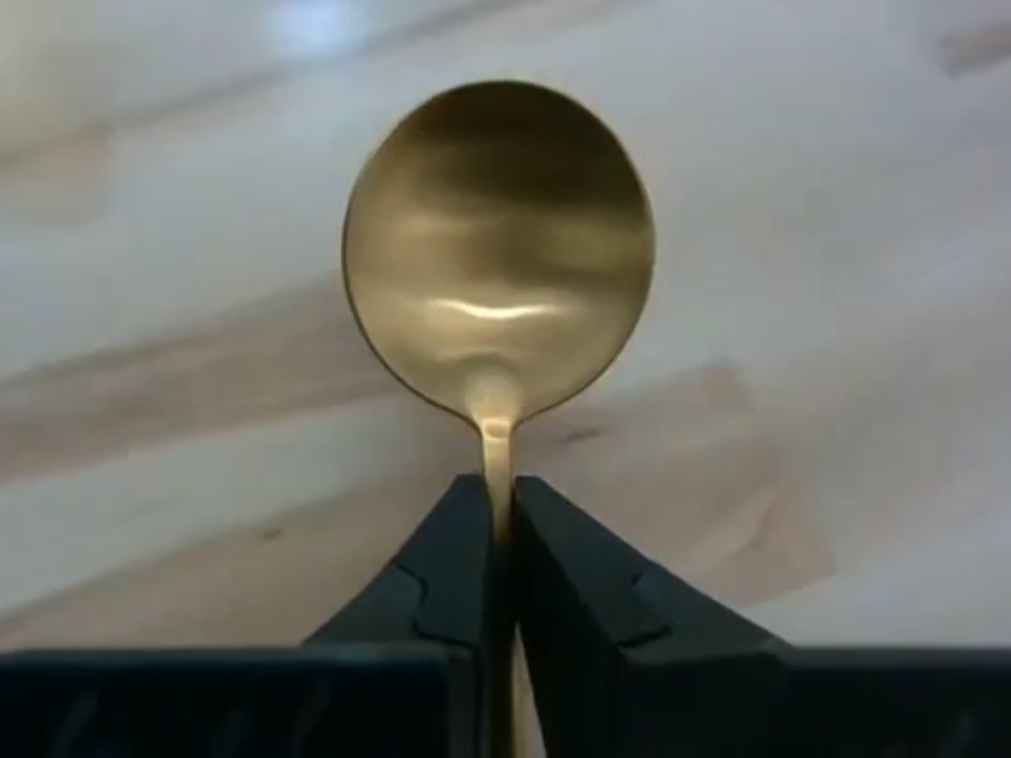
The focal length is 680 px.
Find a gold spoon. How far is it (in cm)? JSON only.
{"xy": [498, 241], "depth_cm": 10.1}
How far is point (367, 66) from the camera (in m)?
0.156
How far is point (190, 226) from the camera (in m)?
0.143
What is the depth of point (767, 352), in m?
0.133
